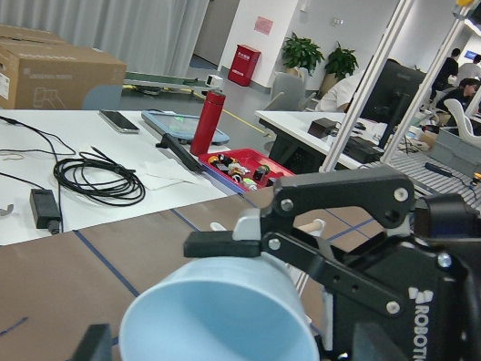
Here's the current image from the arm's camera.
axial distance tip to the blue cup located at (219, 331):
5.8 centimeters
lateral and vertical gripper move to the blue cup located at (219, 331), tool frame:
Left 0.5 centimeters, then down 2.7 centimeters
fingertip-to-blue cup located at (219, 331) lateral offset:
Left 0.5 centimeters
